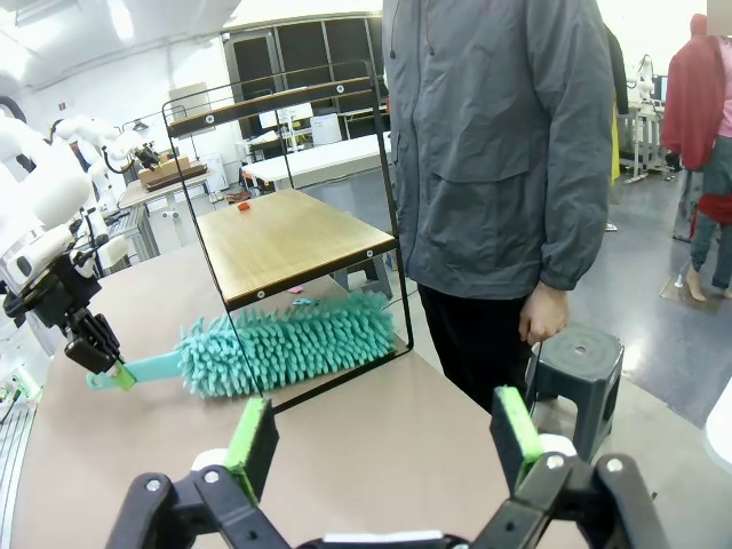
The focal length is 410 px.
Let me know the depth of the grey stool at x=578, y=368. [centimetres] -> 102.0cm
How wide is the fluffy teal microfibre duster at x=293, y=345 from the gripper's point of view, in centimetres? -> 9.2cm
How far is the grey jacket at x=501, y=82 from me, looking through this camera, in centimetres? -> 48.2cm
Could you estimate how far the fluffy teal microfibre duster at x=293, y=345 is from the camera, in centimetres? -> 51.9cm
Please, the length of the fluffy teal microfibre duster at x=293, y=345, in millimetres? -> 289mm
